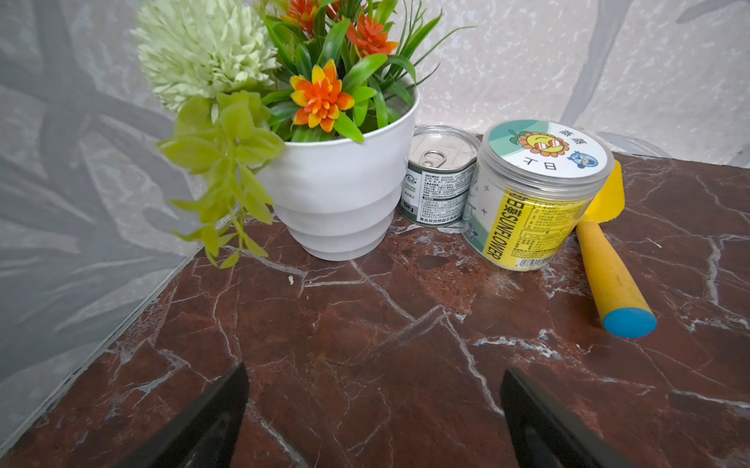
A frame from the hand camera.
Q1. What's the distance to the flower pot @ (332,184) from the camera position? Don't use digits.
A1. fifteen centimetres

Q2. What lateral and vertical jog brings the TCP onto the line toward the flower pot? Don't use digits.
A2. two centimetres left, then four centimetres up

Q3. What distance separates the yellow toy shovel from the camera? Don't use digits.
A3. sixteen centimetres

Q4. lateral offset of the yellow toy shovel from the gripper fingers? Don't use digits.
A4. sixteen centimetres right

